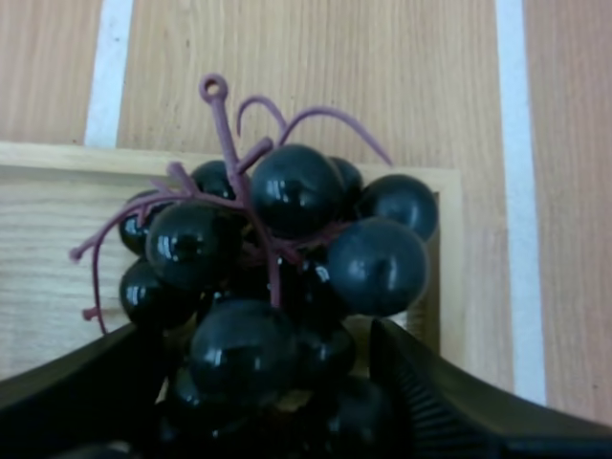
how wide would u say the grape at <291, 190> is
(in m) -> 0.020
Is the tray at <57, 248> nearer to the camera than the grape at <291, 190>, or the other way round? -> grape
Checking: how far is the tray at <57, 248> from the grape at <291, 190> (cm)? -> 9.8
